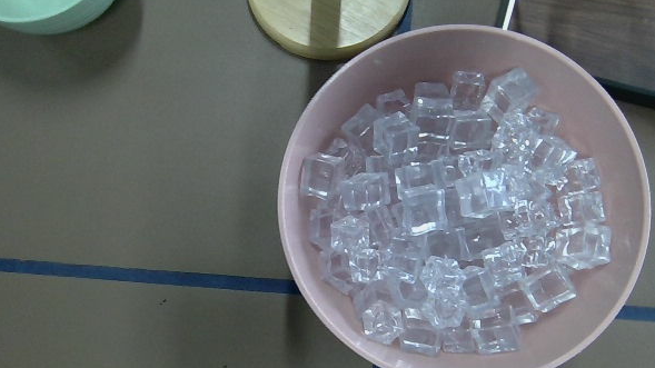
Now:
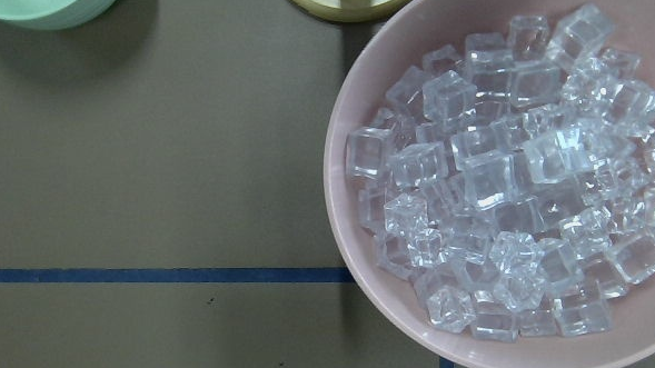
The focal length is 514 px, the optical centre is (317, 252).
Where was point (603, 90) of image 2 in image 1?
[527, 142]
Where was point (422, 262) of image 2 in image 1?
[360, 278]
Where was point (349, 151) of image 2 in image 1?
[304, 173]
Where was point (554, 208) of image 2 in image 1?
[477, 239]
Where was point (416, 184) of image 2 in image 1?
[362, 208]
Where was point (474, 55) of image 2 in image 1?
[420, 100]
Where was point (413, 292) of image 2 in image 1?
[351, 306]
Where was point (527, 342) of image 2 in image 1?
[449, 357]
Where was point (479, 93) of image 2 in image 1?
[422, 134]
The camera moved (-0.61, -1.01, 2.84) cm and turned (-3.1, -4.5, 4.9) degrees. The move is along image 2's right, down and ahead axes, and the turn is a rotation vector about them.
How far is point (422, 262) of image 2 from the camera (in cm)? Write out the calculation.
Match in image 1: (360, 278)
Lens distortion: small
Without the rotation = (360, 278) rotated by (3.1, 4.5, -4.9) degrees = (402, 245)
Parallax in x = 402 − 422 = -20 px
Pixels from centre = 402 − 317 = 85 px
Depth = (focal length × move right − pixels from centre × move ahead) / parallax = (514 × (-0.61) − 85 × 2.84) / (-20) = (-313.54 − 241.4) / (-20) = -554.94 / (-20) = 27.7 cm
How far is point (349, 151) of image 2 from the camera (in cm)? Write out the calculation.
Match in image 1: (304, 173)
Lens distortion: small
Without the rotation = (304, 173) rotated by (3.1, 4.5, -4.9) degrees = (336, 144)
Parallax in x = 336 − 349 = -13 px
Pixels from centre = 336 − 317 = 19 px
Depth = (focal length × move right − pixels from centre × move ahead) / parallax = (514 × (-0.61) − 19 × 2.84) / (-13) = (-313.54 − 53.96) / (-13) = -367.5 / (-13) = 28.3 cm
